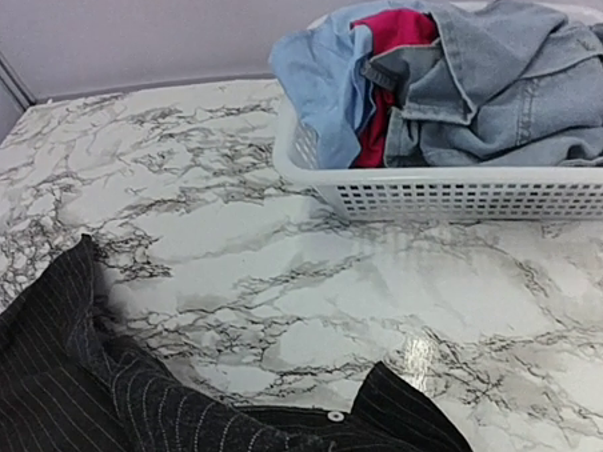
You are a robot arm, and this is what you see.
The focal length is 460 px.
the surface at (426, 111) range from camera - 0.372 meters
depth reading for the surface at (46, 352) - 0.413 meters
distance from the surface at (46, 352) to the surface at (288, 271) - 0.267 meters
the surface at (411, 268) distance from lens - 0.397 meters
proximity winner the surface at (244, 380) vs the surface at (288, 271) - The surface at (244, 380)
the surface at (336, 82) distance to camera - 0.404 meters
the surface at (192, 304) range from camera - 0.430 meters
